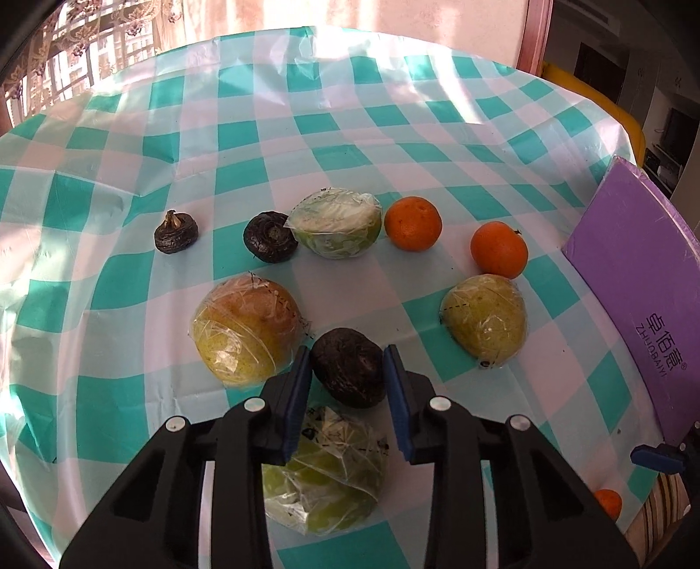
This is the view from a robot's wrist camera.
Is it wrong to say that the stem at pixel <173, 219> sits left of the dark wrinkled fruit at pixel <348, 367> from the camera's point of view? Return JSON.
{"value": "no"}
If I'm looking into the lens and want the wrapped green pear-shaped fruit at pixel <486, 323> moved next to the wrapped yellow-brown fruit at pixel <247, 327>, do I move it to my left or right? Return JSON.
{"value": "right"}
Swiping on a touchscreen showing this image from the wrapped green pear-shaped fruit at pixel <486, 323> straight over to the wrapped yellow-brown fruit at pixel <247, 327>, would the swipe go left or right? Return JSON.
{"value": "left"}
